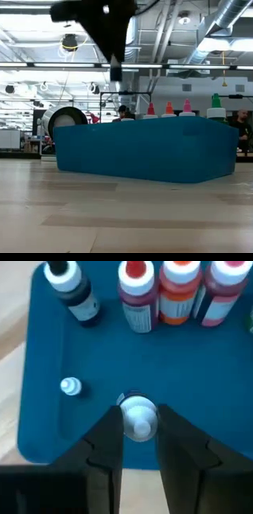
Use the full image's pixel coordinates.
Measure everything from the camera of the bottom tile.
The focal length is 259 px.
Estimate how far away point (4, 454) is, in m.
0.291
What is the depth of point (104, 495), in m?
0.056
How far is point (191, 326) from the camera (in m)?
0.282
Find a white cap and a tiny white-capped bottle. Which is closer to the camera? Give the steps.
White cap: pixel (138, 431), depth ~ 9.4 cm
Tiny white-capped bottle: pixel (70, 386), depth ~ 24.7 cm
Depths: 9.4 < 24.7
Answer: white cap
